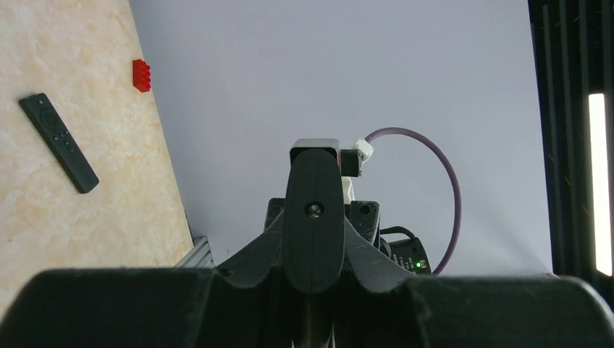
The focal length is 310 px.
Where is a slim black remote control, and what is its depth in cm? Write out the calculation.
Pixel: (37, 106)
Endpoints: (50, 148), (70, 135)
Span in pixels = sqrt((70 - 50)**2 + (148 - 135)**2) = 24 px
Physical span ~ 3.3 cm
Depth = focal length * physical span / span in pixels = 310 * 3.3 / 24 = 42.6 cm
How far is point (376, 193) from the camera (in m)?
0.840
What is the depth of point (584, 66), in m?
1.939
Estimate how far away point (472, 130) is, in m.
0.800
